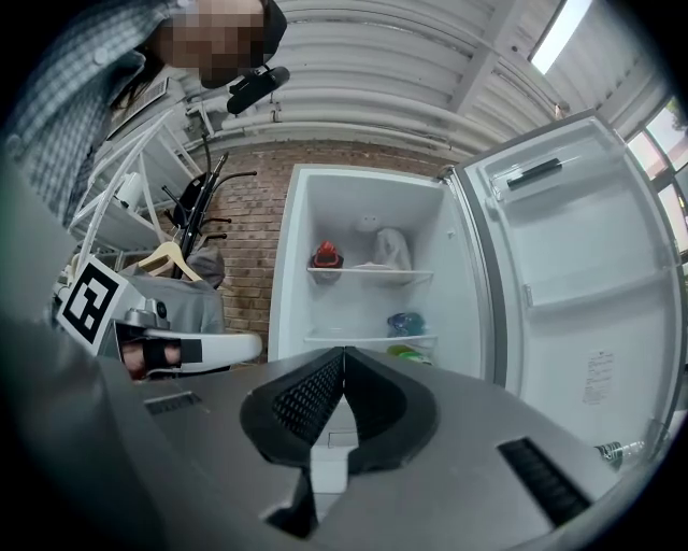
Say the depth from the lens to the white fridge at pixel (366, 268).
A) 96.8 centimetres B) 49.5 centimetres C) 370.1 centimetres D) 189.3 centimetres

B) 49.5 centimetres

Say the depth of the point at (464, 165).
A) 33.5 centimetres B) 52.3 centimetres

A) 33.5 centimetres

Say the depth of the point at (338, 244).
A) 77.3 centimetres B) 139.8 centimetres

A) 77.3 centimetres

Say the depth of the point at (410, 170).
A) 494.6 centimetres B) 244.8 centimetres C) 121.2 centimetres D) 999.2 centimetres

C) 121.2 centimetres

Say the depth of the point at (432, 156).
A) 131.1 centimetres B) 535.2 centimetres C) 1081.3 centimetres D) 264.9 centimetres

A) 131.1 centimetres

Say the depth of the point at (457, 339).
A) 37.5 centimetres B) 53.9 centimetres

A) 37.5 centimetres

